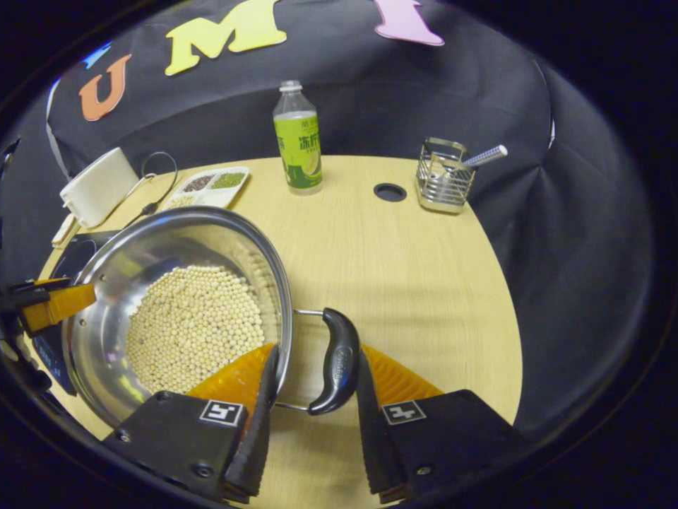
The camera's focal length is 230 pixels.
Is distance camera to the surface at 342,153 smaller than 60 inches?
Answer: yes
What is the depth value of the surface at 420,145? Measure in inches. A rough figure will do.
Answer: 21
Which is nearer to the camera, would you say: the surface at 386,182 or the surface at 220,362?
Answer: surface at 220,362
If I'm looking through this camera, how far away is the surface at 227,302? Measure in inches. A rough figure will do.
Answer: 8
